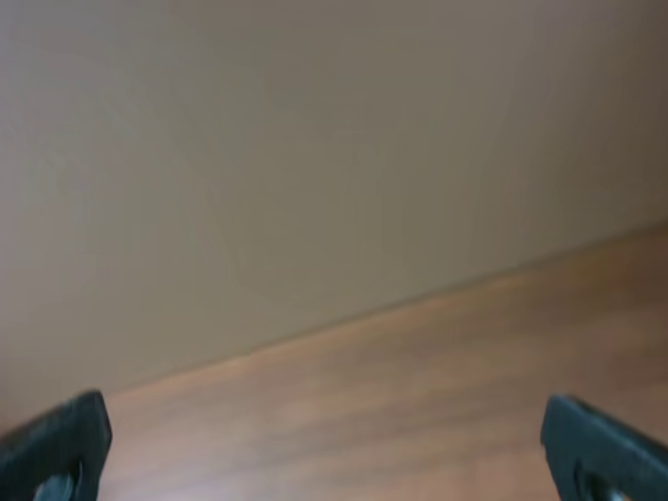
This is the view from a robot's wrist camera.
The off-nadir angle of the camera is 59°.
